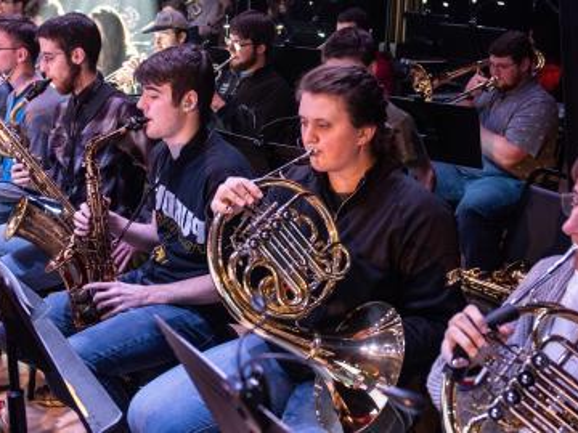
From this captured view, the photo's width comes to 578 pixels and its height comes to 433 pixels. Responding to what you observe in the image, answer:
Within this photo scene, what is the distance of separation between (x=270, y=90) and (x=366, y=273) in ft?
10.1

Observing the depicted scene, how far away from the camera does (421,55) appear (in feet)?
26.3

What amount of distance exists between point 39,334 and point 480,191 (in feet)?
10.8

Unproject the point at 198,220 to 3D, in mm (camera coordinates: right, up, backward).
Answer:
(-301, -13, -3448)

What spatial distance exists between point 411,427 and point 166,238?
1342mm

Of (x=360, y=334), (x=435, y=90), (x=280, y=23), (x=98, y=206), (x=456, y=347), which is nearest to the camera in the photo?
(x=456, y=347)

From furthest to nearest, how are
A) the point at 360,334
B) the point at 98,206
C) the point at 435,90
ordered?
the point at 435,90 → the point at 98,206 → the point at 360,334

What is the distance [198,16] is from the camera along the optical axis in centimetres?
919

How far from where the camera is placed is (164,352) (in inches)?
133

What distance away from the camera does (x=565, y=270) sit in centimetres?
238

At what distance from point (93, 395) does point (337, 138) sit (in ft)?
3.36

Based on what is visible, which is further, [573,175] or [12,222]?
[12,222]

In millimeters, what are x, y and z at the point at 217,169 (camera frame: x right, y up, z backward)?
(-239, 159, -3476)

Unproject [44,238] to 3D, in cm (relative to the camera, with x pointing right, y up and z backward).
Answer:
(-96, -9, -408)

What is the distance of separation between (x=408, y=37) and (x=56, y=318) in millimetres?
5369

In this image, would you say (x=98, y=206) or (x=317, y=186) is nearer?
(x=317, y=186)

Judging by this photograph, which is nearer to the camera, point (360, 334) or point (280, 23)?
point (360, 334)

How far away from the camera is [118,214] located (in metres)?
4.09

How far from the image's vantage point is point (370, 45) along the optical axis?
550 cm

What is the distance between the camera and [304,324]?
2.77 m

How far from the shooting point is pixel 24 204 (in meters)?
4.06

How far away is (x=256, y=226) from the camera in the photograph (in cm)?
286

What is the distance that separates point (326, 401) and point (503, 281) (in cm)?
133
